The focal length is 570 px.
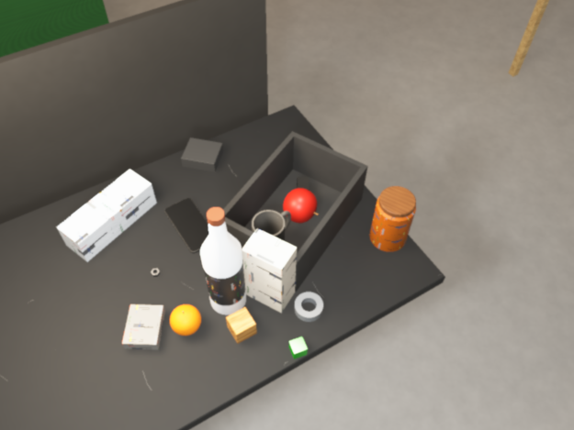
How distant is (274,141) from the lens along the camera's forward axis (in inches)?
58.32

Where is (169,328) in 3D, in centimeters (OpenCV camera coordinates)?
(-24.0, 23.3, 116.5)

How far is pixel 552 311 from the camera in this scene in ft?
6.76

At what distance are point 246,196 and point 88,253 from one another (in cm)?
36.6

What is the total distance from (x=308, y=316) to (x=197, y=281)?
25.3cm

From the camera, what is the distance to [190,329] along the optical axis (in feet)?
3.68

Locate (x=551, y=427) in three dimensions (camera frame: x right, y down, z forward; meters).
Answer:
(0.843, 0.679, 1.815)

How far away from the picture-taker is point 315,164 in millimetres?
1357

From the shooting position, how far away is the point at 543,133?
102.29 inches

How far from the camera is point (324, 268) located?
4.116 feet

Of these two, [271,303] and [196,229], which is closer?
[271,303]

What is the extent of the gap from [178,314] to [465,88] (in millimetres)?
2138

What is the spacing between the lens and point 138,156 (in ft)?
5.34

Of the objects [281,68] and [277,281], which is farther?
[281,68]

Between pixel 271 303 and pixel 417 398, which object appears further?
pixel 417 398

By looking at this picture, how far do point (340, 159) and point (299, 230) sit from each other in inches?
7.39

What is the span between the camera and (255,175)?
1.25 m
